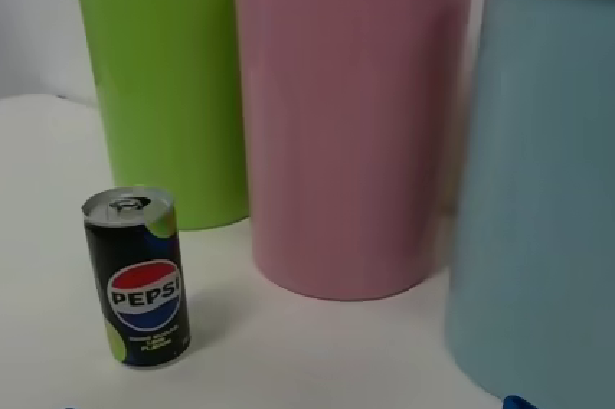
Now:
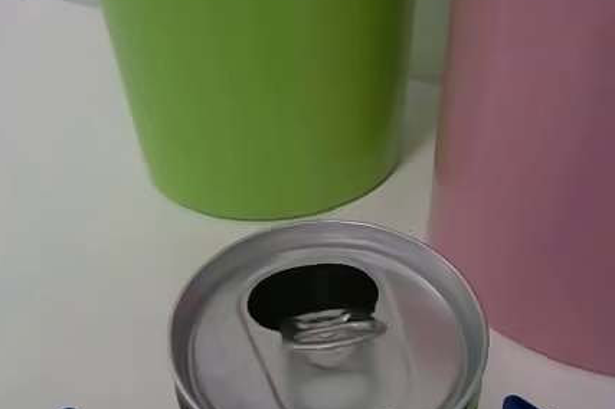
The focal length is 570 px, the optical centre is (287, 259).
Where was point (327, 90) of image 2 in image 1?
[203, 162]
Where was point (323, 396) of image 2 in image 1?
[118, 218]
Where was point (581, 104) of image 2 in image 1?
[269, 165]
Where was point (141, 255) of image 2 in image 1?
hidden
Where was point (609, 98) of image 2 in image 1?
[276, 162]
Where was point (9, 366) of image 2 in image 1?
[26, 278]
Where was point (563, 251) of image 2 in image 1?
[279, 231]
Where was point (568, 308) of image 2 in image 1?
[286, 261]
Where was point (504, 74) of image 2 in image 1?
[250, 153]
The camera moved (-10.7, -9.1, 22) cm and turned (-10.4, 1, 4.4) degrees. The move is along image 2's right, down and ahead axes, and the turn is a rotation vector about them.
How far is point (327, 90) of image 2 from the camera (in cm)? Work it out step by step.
Match in image 1: (203, 162)
Lens distortion: small
Corrected for the turn = (203, 162) rotated by (10.4, -1, -4.4) degrees = (177, 58)
Parallax in x = 177 - 327 = -150 px
Pixels from centre = 177 - 287 = -110 px
Depth = (focal length · move right - pixels from centre · move ahead) / parallax = (570 · (-10.7) - (-110) · 22) / (-150) = (-6099 - (-2420)) / (-150) = -3679 / (-150) = 24.5 cm
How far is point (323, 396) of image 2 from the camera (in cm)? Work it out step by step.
Match in image 1: (118, 218)
Lens distortion: small
Corrected for the turn = (118, 218) rotated by (10.4, -1, -4.4) degrees = (95, 125)
Parallax in y = 125 - 396 = -271 px
Pixels from centre = 125 - 259 = -134 px
Depth = (focal length · move down - pixels from centre · move ahead) / parallax = (570 · (-9.1) - (-134) · 22) / (-271) = (-5187 - (-2948)) / (-271) = -2239 / (-271) = 8.3 cm
